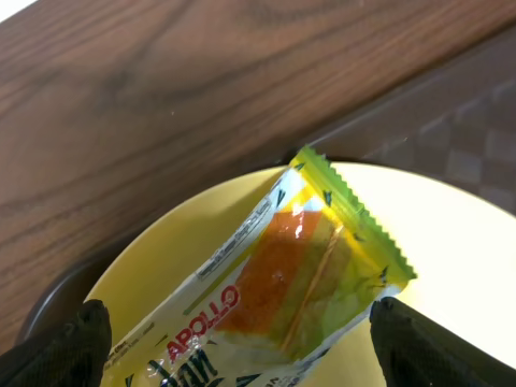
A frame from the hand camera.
Input: If the plate at (495, 288) were pushed sideways toward the image's middle, would it go right or left?
Output: left
Input: Once the photo is flipped left to right, which side of the frame holds the plate at (495, 288), left or right?
Output: left
Input: If you pull the brown tray at (473, 127) toward the centre of the photo, on which side of it are you, left or right?
Output: left
